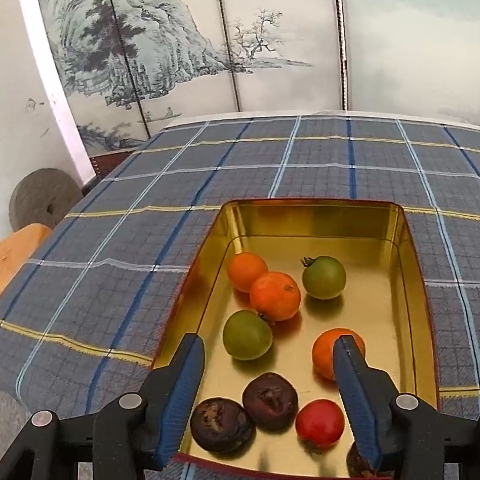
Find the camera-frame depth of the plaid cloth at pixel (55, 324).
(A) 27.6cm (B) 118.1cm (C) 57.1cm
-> (A)
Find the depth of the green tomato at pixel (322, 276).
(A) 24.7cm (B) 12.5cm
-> (A)
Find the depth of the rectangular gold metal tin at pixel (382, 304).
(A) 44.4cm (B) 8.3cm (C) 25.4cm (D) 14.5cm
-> (C)
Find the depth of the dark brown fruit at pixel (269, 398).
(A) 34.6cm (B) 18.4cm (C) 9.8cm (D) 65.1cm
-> (B)
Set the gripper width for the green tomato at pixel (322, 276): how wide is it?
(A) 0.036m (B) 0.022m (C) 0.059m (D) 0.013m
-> (A)
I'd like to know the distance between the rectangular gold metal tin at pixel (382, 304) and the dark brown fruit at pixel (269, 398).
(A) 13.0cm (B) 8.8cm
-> (A)
